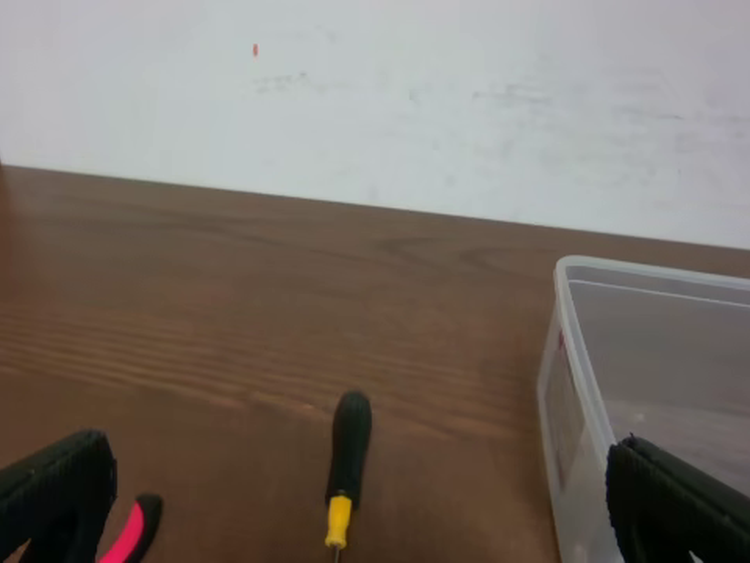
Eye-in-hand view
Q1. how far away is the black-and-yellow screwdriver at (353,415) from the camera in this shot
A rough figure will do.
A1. ~32 cm

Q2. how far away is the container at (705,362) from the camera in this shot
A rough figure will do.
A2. ~33 cm

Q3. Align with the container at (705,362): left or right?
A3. right

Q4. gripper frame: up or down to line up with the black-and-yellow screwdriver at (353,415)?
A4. down

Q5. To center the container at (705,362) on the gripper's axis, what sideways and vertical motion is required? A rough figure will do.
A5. right by 22 cm and down by 12 cm

